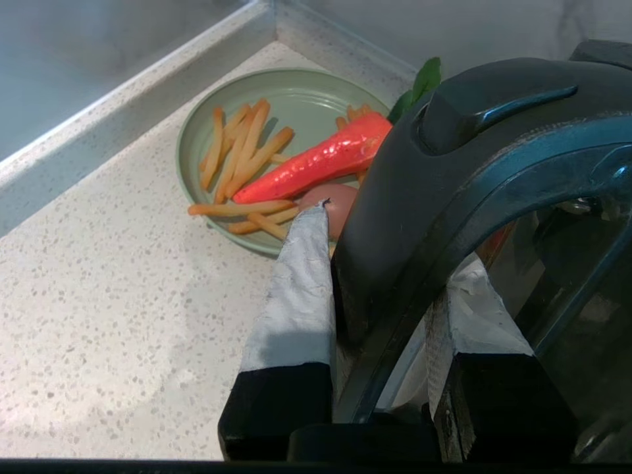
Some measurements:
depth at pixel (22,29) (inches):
10.9
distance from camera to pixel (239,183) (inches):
14.1
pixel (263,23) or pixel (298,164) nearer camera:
pixel (298,164)
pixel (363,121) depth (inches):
14.3
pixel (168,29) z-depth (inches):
14.7
